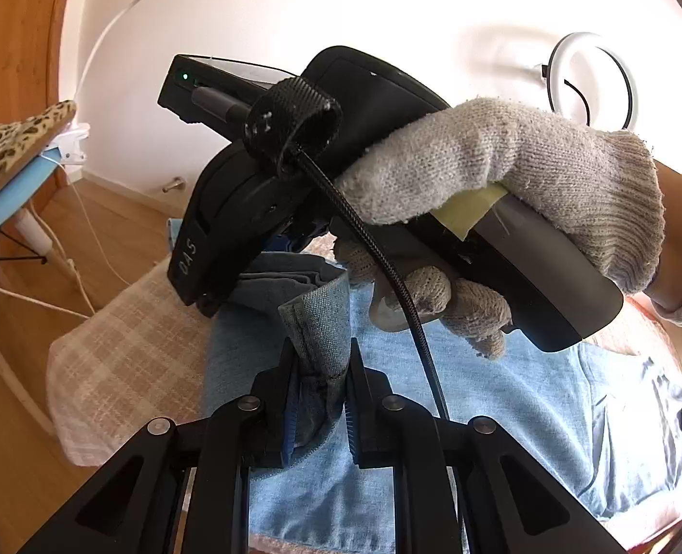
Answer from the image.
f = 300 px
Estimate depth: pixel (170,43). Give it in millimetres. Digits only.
544
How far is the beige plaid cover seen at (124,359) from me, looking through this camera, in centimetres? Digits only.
16.5
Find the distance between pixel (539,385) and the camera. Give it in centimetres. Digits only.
22.2
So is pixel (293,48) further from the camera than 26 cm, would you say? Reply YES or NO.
YES
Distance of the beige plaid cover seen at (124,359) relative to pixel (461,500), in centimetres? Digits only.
21.3
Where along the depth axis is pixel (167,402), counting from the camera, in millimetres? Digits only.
157
